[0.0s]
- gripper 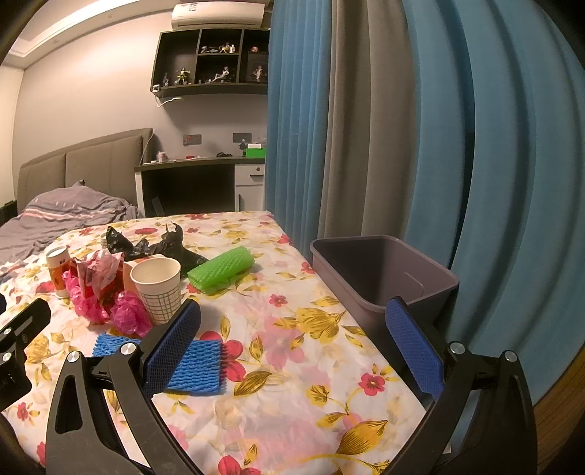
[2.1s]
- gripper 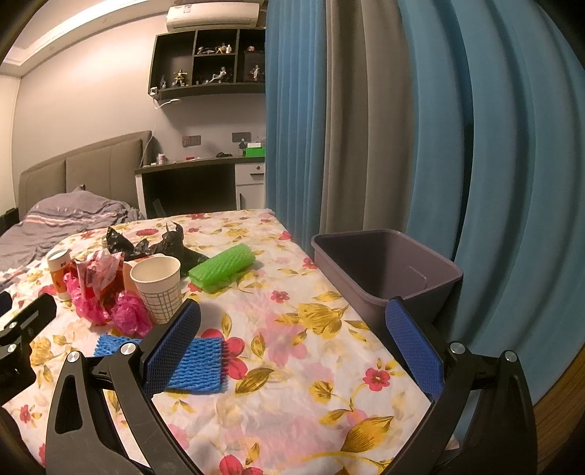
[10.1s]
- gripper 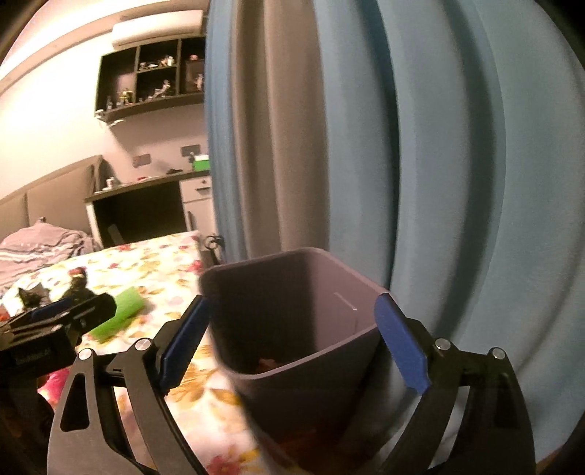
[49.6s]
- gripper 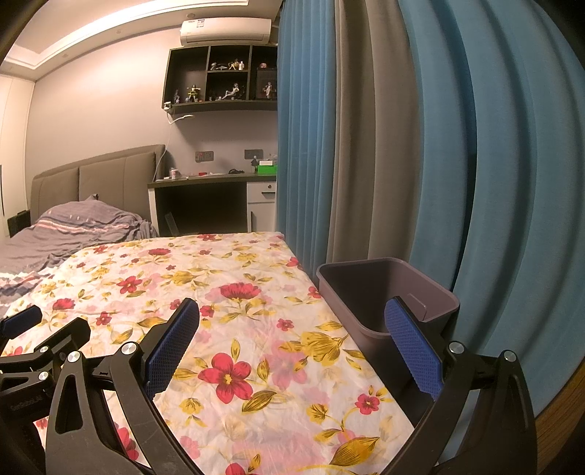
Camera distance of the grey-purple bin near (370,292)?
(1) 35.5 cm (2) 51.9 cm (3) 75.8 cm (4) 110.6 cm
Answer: 2
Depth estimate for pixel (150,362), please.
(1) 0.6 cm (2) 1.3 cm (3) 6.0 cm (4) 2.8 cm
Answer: 3
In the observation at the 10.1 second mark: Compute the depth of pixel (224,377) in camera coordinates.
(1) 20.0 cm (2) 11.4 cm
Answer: 1
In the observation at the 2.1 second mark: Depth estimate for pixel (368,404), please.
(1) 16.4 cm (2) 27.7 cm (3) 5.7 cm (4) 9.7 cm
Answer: 1
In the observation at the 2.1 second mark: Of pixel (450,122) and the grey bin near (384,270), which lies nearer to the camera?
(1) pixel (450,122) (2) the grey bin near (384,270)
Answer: 1
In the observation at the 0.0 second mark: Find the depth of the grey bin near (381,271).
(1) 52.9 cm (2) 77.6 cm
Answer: 1
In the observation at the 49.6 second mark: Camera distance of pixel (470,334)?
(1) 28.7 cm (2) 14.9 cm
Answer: 1
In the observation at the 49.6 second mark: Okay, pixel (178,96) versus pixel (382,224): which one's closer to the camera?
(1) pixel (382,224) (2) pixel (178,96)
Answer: 1
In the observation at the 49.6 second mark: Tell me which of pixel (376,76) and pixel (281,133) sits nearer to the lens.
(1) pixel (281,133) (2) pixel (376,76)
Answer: 2
